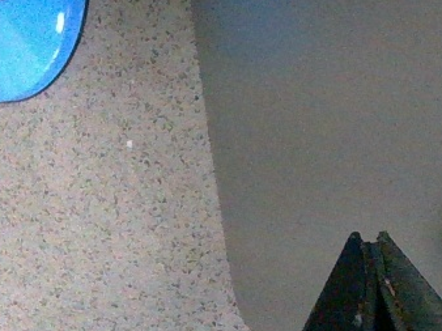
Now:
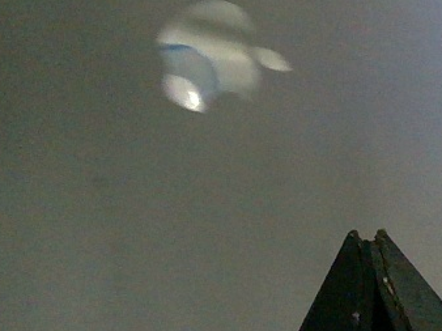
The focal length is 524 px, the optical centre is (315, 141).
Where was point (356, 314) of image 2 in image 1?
on the gripper
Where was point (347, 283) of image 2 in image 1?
on the gripper
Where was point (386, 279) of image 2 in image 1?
on the gripper
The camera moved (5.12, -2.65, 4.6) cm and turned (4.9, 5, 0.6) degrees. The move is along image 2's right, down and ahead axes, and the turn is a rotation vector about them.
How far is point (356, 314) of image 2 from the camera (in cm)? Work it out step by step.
In image 1: it moves with the camera, so can't triangulate
Estimated depth: about 7.5 cm
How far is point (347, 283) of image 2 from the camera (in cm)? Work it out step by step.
In image 1: it moves with the camera, so can't triangulate
Estimated depth: about 8.1 cm
